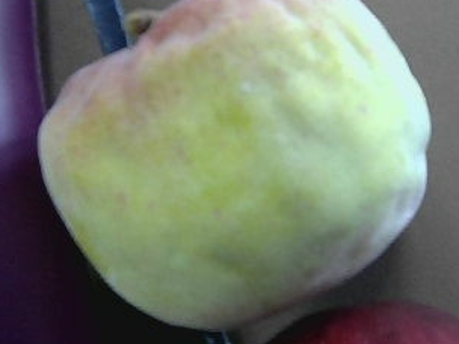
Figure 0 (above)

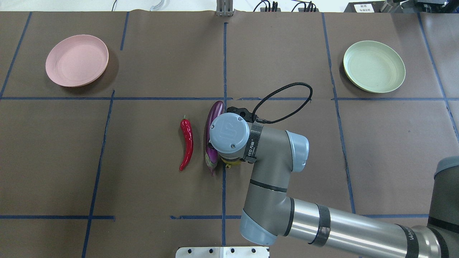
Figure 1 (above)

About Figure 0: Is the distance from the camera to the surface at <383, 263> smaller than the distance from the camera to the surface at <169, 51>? no
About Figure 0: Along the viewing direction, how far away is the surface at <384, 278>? 0.182 metres
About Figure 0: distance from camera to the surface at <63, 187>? 0.133 metres
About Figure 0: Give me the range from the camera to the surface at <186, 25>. 0.124 metres
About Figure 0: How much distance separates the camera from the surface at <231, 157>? 0.119 metres
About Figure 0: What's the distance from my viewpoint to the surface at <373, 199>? 0.123 metres
